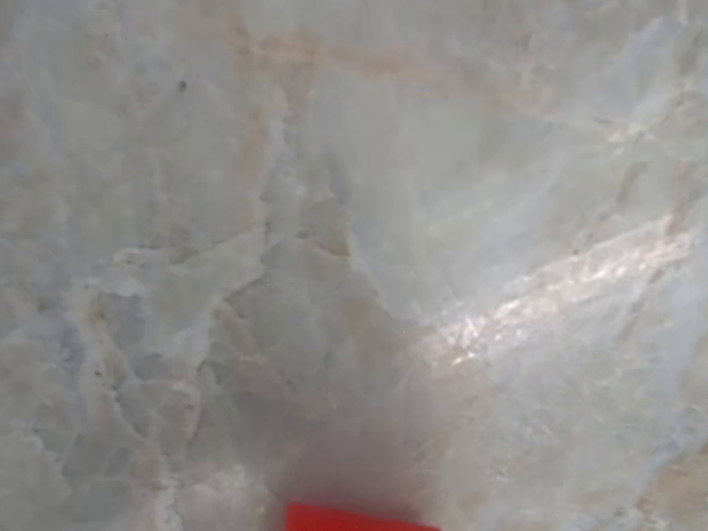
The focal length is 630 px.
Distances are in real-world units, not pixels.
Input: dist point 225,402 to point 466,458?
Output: Looks like 49 millimetres.
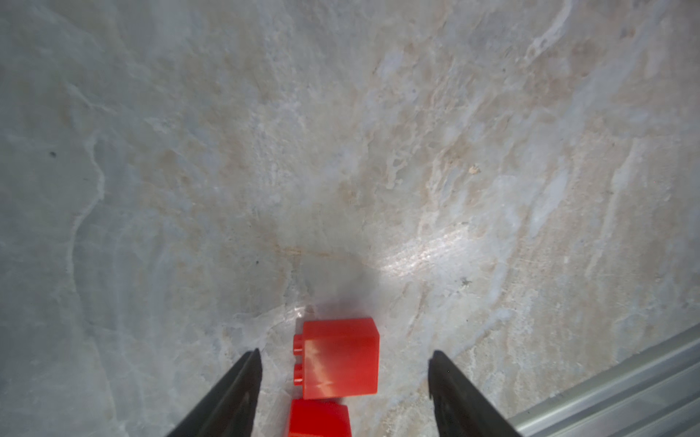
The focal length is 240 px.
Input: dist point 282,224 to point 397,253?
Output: Looks like 61 millimetres.
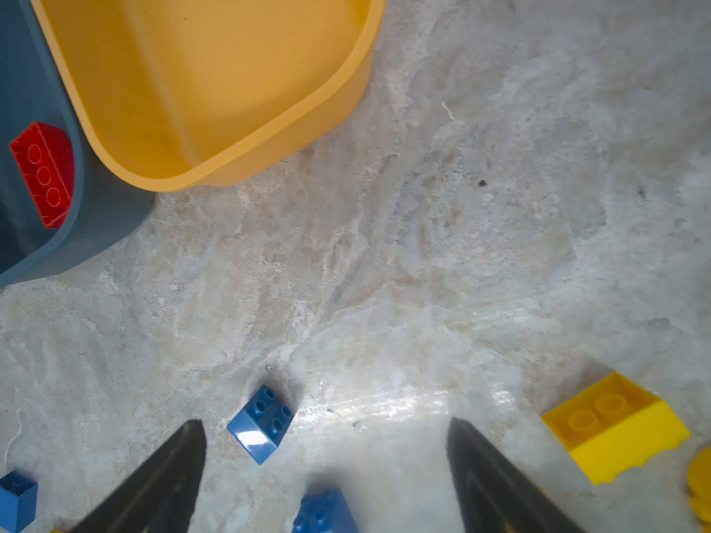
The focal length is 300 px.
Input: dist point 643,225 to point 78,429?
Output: Looks like 432 millimetres.
